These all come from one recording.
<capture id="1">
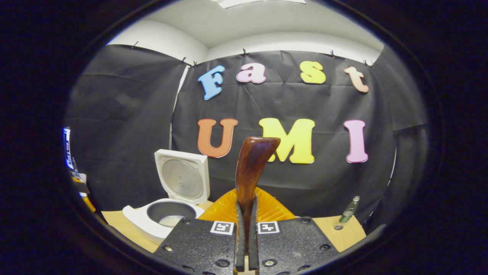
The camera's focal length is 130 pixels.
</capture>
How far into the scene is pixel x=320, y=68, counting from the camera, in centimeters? about 62.4 centimeters
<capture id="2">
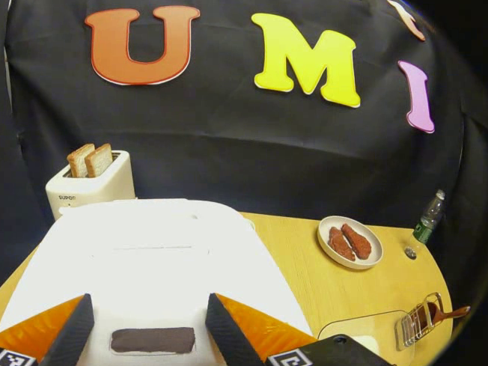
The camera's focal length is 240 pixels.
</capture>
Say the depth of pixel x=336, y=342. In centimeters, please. about 8.0 centimeters
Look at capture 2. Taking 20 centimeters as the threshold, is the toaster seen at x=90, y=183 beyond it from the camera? yes
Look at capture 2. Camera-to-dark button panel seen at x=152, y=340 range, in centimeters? about 11.4 centimeters
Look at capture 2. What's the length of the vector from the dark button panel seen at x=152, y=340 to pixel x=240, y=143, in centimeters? about 60.3 centimeters
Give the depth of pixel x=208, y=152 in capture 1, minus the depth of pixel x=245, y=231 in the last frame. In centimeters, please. 55.4 centimeters
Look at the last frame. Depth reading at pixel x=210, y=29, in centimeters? about 51.6 centimeters
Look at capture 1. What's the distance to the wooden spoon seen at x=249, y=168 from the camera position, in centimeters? about 8.5 centimeters
